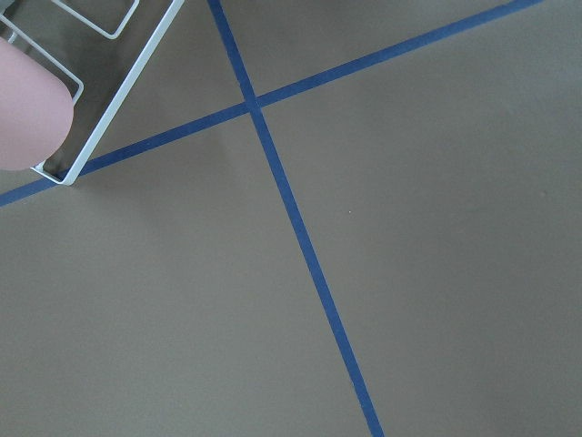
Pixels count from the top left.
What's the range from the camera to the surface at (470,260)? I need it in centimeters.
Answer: 36.3cm
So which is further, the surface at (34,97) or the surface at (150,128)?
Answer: The surface at (150,128)
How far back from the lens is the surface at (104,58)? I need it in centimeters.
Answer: 35.7cm
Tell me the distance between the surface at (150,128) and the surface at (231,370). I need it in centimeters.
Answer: 21.7cm
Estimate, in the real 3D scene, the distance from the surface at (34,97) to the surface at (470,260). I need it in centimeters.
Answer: 35.0cm
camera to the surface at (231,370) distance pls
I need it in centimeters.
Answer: 36.1cm
